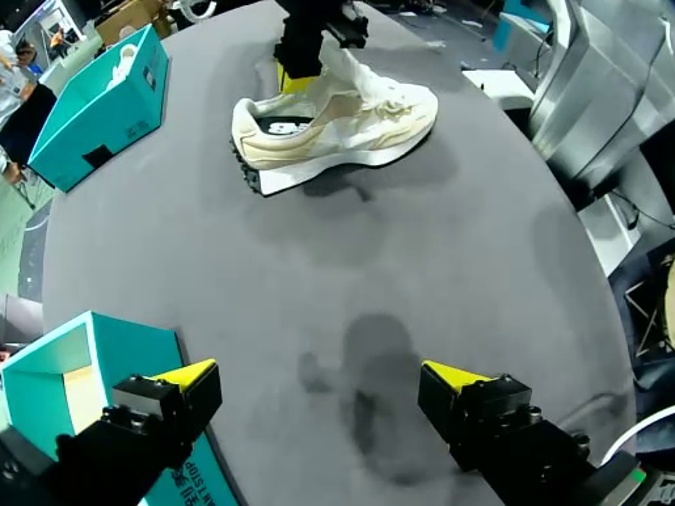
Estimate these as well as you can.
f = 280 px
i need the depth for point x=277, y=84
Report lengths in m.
0.440 m.
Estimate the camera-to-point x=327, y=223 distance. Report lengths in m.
0.333 m.
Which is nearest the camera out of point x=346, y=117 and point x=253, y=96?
Point x=346, y=117.
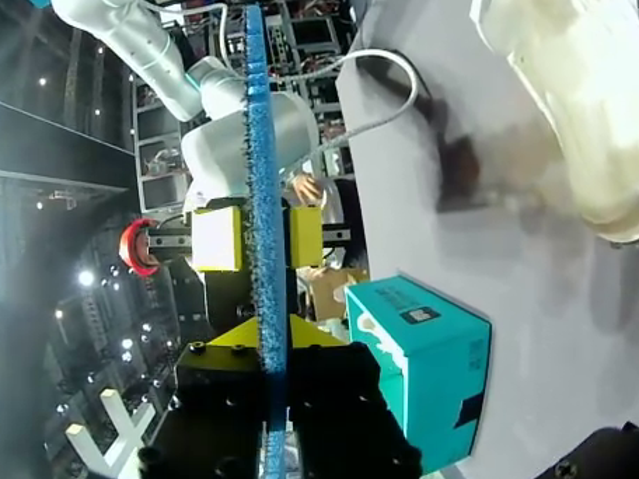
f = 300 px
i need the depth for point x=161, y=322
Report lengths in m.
6.072 m.
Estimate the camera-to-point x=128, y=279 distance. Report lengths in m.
5.219 m.
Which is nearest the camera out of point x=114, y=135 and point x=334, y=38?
Point x=334, y=38.
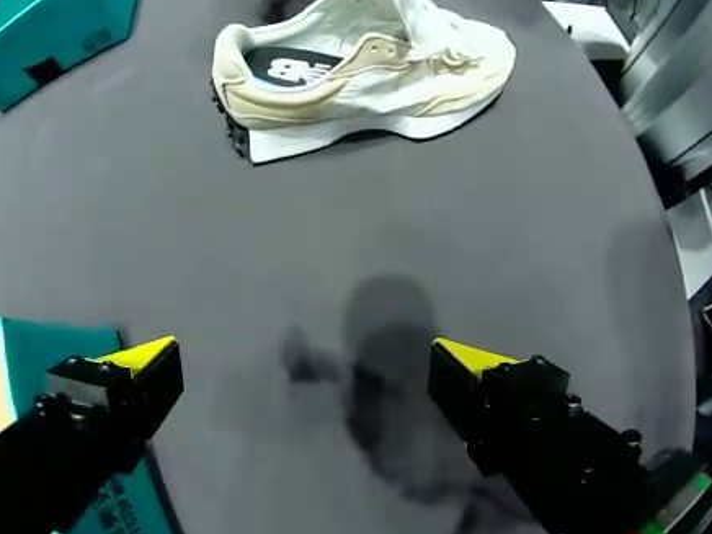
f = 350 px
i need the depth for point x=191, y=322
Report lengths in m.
0.271 m.
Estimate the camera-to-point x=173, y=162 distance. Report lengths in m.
0.296 m.
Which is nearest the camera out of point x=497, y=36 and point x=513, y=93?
Point x=497, y=36.
